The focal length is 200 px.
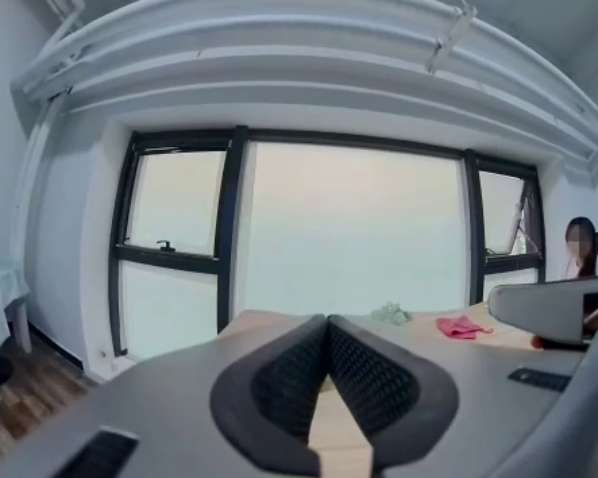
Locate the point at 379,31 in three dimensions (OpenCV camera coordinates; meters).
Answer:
(0.328, -0.884, 0.560)

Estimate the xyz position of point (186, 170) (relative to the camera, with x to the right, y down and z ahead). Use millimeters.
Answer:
(-753, -431, 1232)

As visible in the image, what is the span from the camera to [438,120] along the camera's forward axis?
85.8cm

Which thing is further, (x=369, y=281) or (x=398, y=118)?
(x=369, y=281)

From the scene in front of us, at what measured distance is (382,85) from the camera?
86.7 cm

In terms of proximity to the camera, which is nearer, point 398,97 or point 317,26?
point 317,26

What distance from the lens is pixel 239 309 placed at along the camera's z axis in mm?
1229

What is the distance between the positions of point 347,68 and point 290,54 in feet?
1.01

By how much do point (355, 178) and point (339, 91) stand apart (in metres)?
0.54

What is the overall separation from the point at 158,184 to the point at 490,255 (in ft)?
8.02

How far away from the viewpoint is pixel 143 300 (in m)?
1.23

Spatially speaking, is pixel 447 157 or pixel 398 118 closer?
pixel 398 118

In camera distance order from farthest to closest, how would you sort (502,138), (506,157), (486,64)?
1. (506,157)
2. (502,138)
3. (486,64)

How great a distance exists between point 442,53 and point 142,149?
192.6 centimetres

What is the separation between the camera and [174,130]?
119.6cm

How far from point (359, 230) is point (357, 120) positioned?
2.130ft

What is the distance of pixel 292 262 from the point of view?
1.22 metres

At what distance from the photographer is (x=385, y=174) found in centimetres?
120.1

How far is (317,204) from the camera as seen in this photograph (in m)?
1.22

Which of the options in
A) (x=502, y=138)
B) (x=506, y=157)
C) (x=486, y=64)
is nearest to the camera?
(x=486, y=64)

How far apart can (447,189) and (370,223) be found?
2.114 feet

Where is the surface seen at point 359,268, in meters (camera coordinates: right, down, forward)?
(0.361, 0.181, 1.192)

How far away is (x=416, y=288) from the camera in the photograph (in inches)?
46.06
